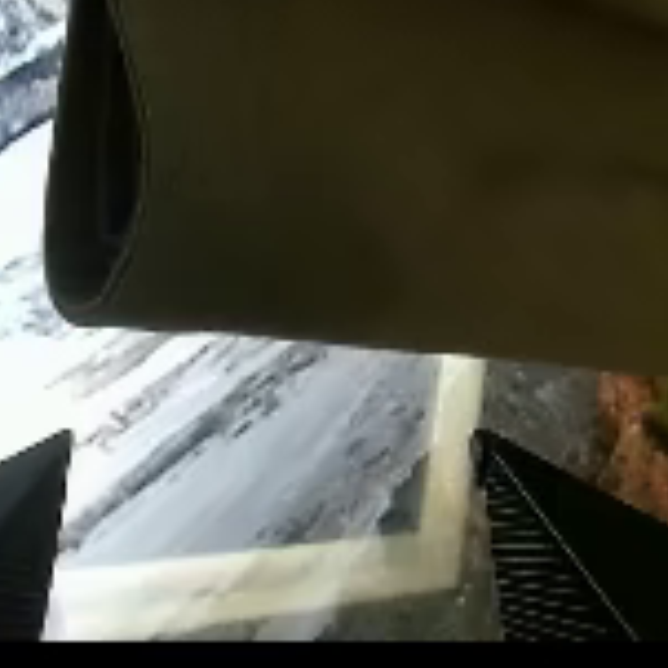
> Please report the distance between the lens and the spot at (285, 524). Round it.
About 27 cm.
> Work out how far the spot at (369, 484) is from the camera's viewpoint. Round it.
The spot at (369, 484) sits about 28 cm away.
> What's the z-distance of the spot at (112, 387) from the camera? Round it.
Around 23 cm.
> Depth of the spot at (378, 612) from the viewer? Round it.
29 cm from the camera.
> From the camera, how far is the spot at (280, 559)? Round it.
Looks like 27 cm.
